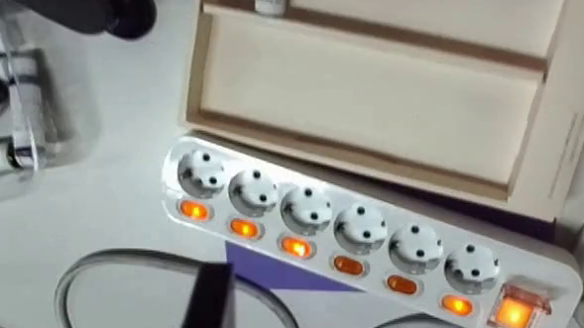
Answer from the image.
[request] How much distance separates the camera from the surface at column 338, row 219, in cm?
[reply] 53.6 cm
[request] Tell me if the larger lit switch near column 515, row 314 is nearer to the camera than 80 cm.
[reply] yes
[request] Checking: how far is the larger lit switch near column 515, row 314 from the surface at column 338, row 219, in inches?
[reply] 5.6 in
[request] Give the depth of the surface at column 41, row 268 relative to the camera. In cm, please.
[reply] 64.8 cm
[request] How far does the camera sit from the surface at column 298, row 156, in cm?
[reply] 54.0 cm
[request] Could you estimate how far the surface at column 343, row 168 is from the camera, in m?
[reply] 0.548 m
